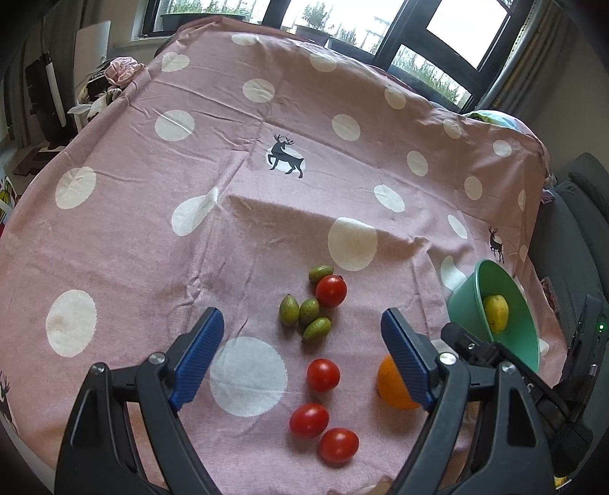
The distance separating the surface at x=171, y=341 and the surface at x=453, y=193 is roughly 64.1 centimetres.
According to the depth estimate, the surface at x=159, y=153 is 26.7 centimetres from the camera.
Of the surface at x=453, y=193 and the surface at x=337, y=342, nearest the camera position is the surface at x=337, y=342.
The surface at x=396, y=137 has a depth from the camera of 48.1 centimetres.
